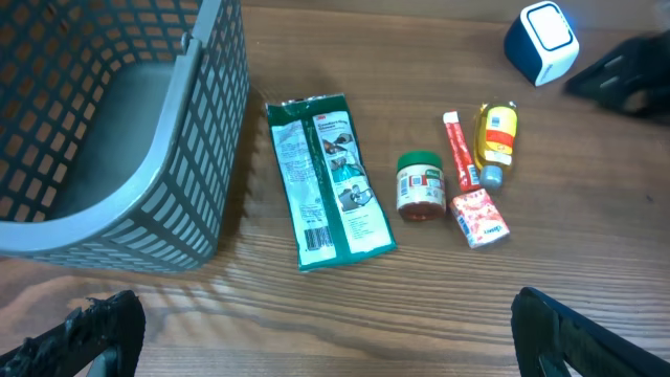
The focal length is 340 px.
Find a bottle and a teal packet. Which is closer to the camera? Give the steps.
Bottle: pixel (496, 119), depth ~ 54.0 cm
Teal packet: pixel (338, 218), depth ~ 48.8 cm
Depths: 48.8 < 54.0
Closer to the camera: teal packet
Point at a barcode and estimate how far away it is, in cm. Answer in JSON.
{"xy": [317, 236], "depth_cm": 47.4}
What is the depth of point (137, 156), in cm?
51.8
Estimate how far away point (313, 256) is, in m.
0.461
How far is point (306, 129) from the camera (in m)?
0.555
